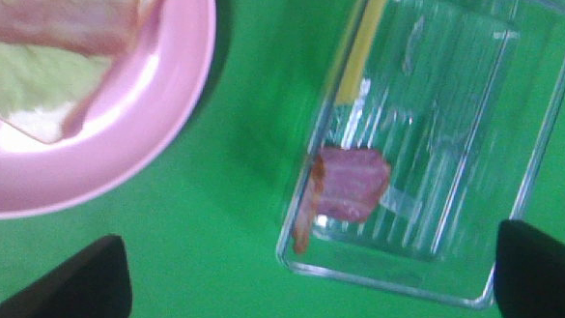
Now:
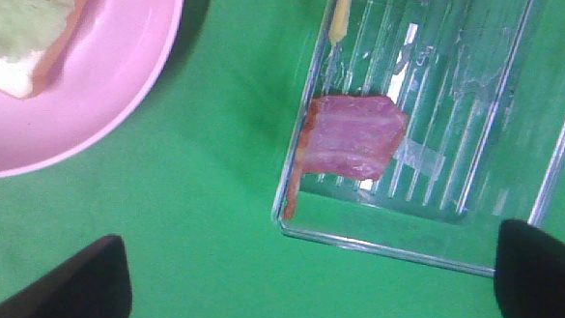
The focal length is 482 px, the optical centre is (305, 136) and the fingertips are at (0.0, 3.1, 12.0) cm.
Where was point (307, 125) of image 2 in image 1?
[314, 172]
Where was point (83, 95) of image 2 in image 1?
[104, 142]
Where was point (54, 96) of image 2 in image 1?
[78, 142]
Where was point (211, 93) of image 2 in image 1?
[219, 144]
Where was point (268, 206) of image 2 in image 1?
[267, 243]
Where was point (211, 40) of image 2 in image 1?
[225, 96]
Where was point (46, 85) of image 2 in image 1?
[71, 133]
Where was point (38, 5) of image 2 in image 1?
[77, 62]
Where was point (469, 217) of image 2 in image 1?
[441, 257]
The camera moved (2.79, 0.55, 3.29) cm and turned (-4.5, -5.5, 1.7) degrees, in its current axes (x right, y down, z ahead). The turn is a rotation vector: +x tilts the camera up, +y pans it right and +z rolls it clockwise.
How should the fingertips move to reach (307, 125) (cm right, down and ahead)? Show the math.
In image 1: (314, 172)
Lens distortion: small
With the camera's turn undone = (314, 172) rotated by (4.5, 5.5, -1.7) degrees = (361, 133)
Parallax in x = 361 - 307 = 54 px
Pixels from centre = 361 - 305 = 56 px
Depth = (focal length × move right - pixels from centre × move ahead) / parallax = (482 × 2.79 - 56 × 3.29) / 54 = (1344.78 - 184.24) / 54 = 1160.54 / 54 = 21.5 cm
Right of the camera = (x - centre x) × depth / focal length = (307 - 305) × 21.5 / 482 = 0.1 cm
Down from the camera = (y - centre y) × depth / focal length = (125 - 136) × 21.5 / 482 = -0.5 cm
From the fingertips = (right, down, depth) - fingertips = (0.1, -0.5, 21.5) - (0.0, 3.1, 12.0) = (0.1, -3.6, 9.5) cm
Is that point where the fingertips would close? no
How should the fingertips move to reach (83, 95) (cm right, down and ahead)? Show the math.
In image 1: (104, 142)
Lens distortion: small
With the camera's turn undone = (104, 142) rotated by (4.5, 5.5, -1.7) degrees = (156, 110)
Parallax in x = 156 - 83 = 73 px
Pixels from centre = 156 - 305 = -149 px
Depth = (focal length × move right - pixels from centre × move ahead) / parallax = (482 × 2.79 - (-149) × 3.29) / 73 = (1344.78 - (-490.21)) / 73 = 1834.99 / 73 = 25.1 cm
Right of the camera ≈ -11.4 cm
Down from the camera ≈ -2.1 cm
From the fingertips = (right, down, depth) - fingertips = (-11.4, -2.1, 25.1) - (0.0, 3.1, 12.0) = (-11.4, -5.2, 13.1) cm
Is that point where the fingertips would close? no
